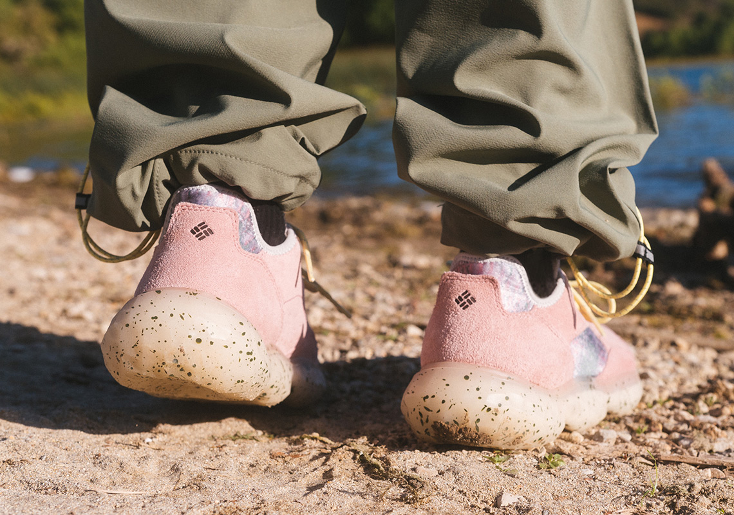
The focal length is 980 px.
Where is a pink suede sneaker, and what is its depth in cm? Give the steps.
Position in the image: (514, 362)
Endpoints: (421, 353), (637, 377)
Span in the image = √((637 - 421)² + (377 - 353)²) = 217 px
Actual span ≈ 12.2 cm
Depth = focal length × actual span / span in the image = 980 × 12.2 / 217 = 55.1 cm
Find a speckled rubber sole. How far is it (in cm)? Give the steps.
Position in the image: (504, 406)
Endpoints: (401, 406), (636, 404)
Span in the image = √((636 - 401)² + (406 - 404)²) = 235 px
Actual span ≈ 12.8 cm
Depth = focal length × actual span / span in the image = 980 × 12.8 / 235 = 53.4 cm
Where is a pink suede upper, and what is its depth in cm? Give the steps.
Position in the image: (513, 332)
Endpoints: (432, 315), (633, 360)
Span in the image = √((633 - 432)² + (360 - 315)²) = 206 px
Actual span ≈ 11.7 cm
Depth = focal length × actual span / span in the image = 980 × 11.7 / 206 = 55.7 cm
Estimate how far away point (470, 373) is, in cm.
53.3
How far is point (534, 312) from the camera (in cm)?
56.3
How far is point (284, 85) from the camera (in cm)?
53.5
